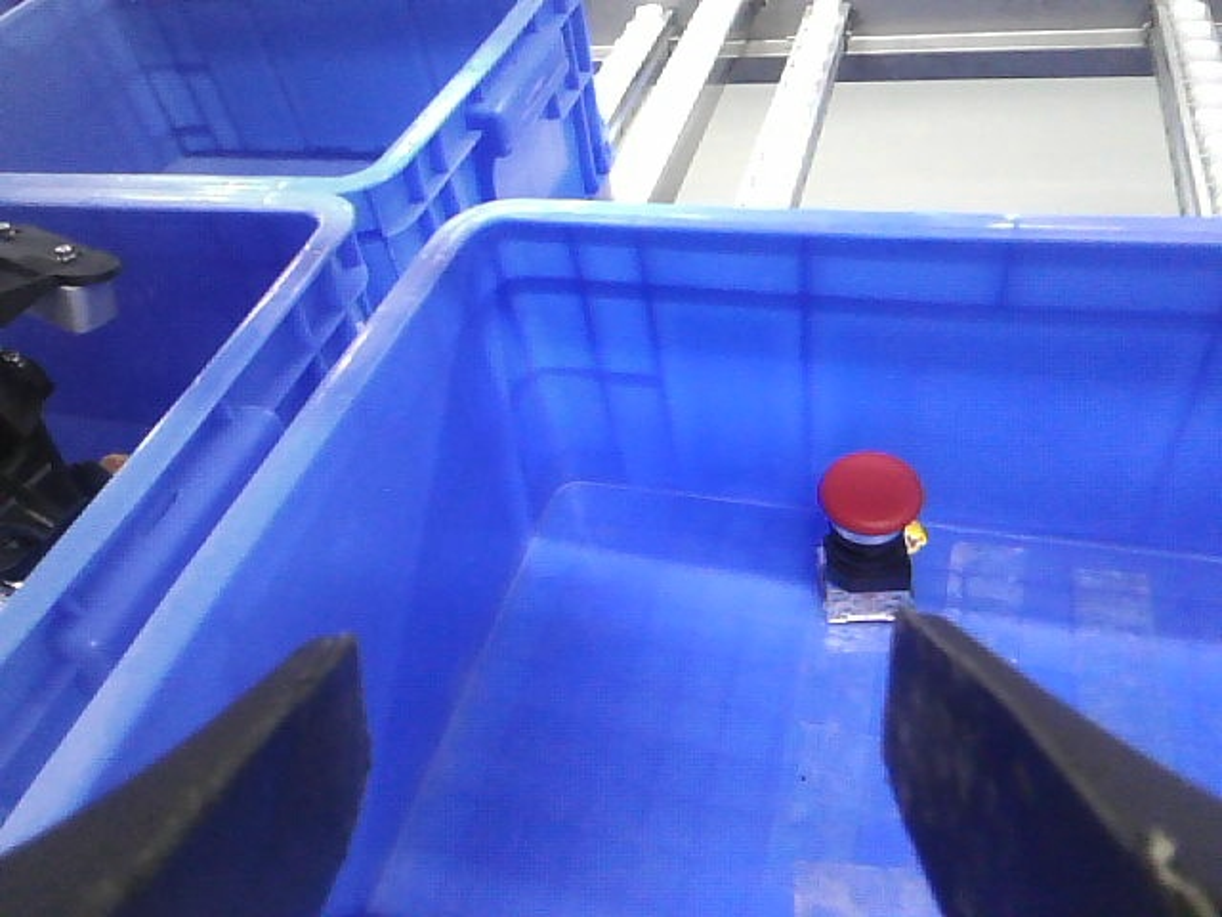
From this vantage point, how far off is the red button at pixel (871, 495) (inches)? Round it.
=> About 14 in.
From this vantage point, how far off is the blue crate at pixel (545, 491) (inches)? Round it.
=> About 18 in.
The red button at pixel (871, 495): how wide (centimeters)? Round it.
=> About 4 cm.
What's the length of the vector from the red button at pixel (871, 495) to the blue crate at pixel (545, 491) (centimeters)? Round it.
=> About 17 cm.
